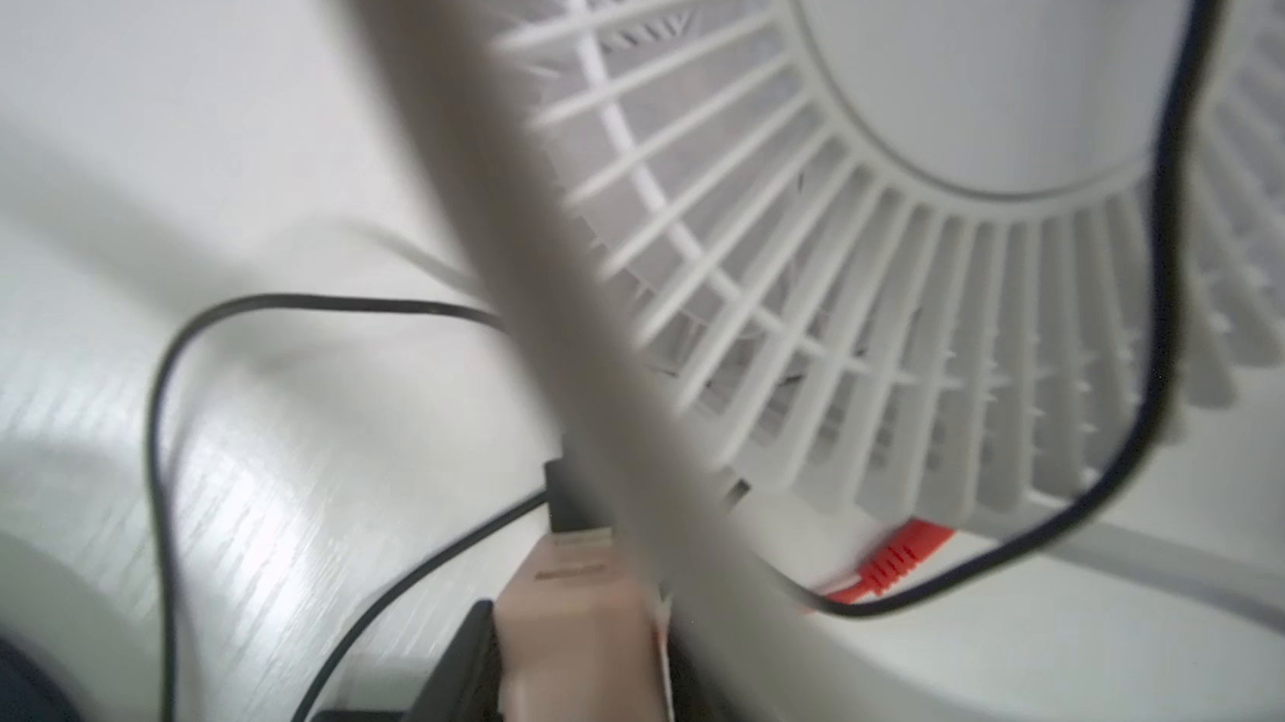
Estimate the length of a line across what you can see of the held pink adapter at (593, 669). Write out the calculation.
Physical size ≈ 2.2 cm
Edges: (502, 675), (662, 665)
Apparent size = √((662 − 502)² + (675 − 665)²) = 160 px
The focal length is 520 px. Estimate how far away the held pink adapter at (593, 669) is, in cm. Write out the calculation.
Depth = focal length × physical size ÷ apparent size = 520 × 2.2 ÷ 160 = 7.2 cm
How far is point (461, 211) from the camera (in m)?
0.11
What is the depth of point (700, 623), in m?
0.13
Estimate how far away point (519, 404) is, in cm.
12.1
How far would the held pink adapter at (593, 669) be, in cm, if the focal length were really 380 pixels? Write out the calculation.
Depth = focal length × physical size ÷ apparent size = 380 × 2.2 ÷ 160 = 5.2 cm
